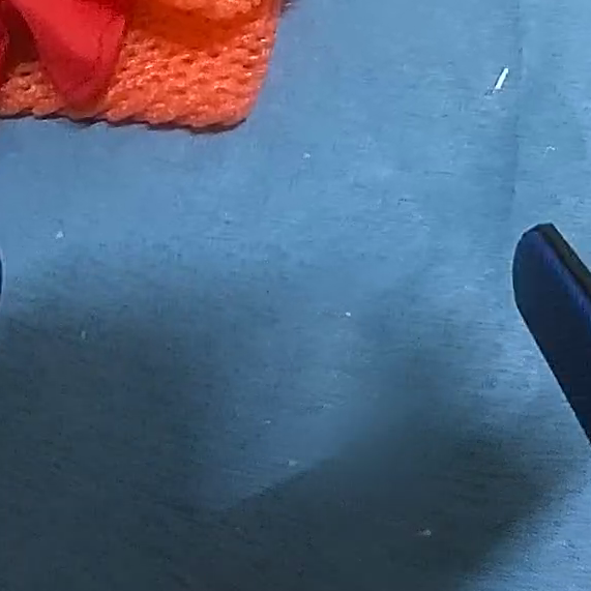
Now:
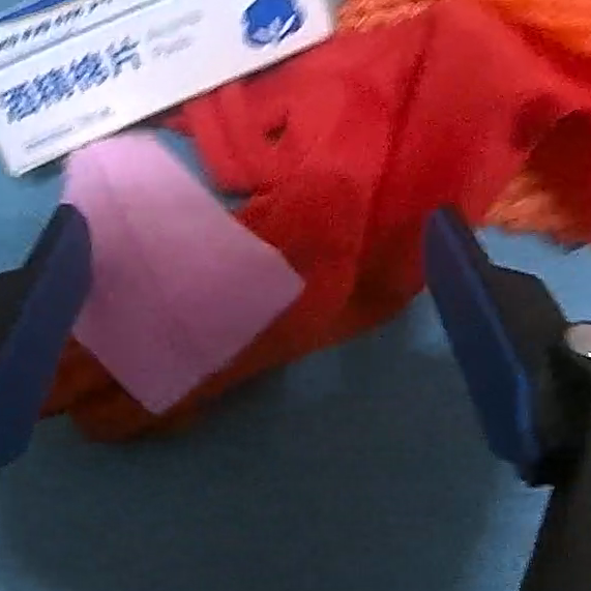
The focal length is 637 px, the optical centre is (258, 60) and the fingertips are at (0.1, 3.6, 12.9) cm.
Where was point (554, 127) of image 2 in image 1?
[18, 25]
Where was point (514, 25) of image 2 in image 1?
out of view
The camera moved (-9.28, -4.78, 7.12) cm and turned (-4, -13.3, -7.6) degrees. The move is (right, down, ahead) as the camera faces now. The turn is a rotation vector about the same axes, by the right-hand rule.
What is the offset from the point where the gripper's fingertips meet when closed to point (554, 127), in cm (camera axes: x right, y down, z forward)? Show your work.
Same point in image 1: (18, 25)
Lens distortion: too large to triangulate
Estimated depth ≈ 13.0 cm
Right of the camera ≈ 6.6 cm
Down from the camera ≈ 1.5 cm
Offset = (right, down, depth) - fingertips = (6.6, 1.5, 13.0) - (0.1, 3.6, 12.9) = (6.5, -2.1, 0.1) cm
Is that point where the fingertips would close? no
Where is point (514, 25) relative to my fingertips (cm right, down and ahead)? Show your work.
Same point in image 1: out of view, so can't triangulate
Estimated depth ≈ 15.8 cm
Right of the camera ≈ 6.8 cm
Down from the camera ≈ -0.9 cm
Offset = (right, down, depth) - fingertips = (6.8, -0.9, 15.8) - (0.1, 3.6, 12.9) = (6.7, -4.5, 2.9) cm
Is that point where the fingertips would close? no
